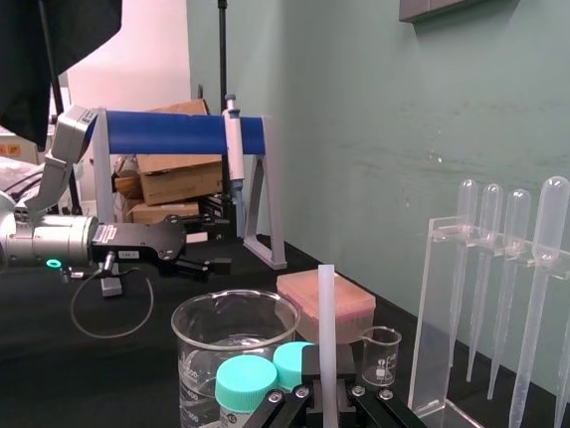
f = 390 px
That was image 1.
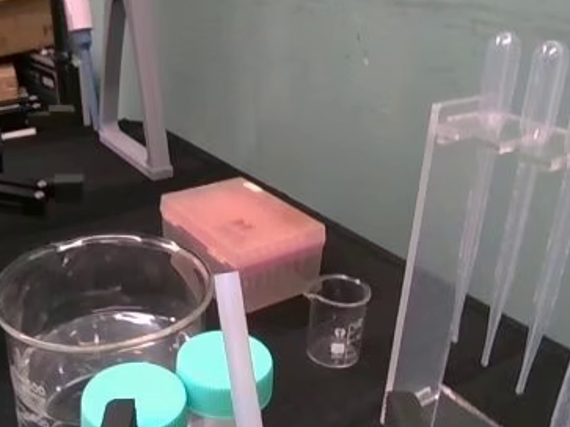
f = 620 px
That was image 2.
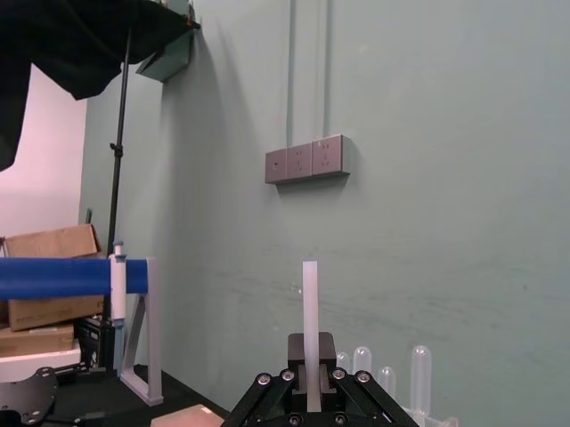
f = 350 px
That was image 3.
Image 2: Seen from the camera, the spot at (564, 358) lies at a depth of 0.443 meters.
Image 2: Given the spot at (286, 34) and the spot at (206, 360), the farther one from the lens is the spot at (286, 34).
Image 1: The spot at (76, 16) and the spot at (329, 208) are 0.922 meters apart.
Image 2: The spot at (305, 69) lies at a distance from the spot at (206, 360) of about 0.859 meters.
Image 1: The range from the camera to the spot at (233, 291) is 0.337 meters.
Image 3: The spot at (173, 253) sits 1.448 meters from the camera.
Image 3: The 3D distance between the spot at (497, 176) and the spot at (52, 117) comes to 2.794 meters.
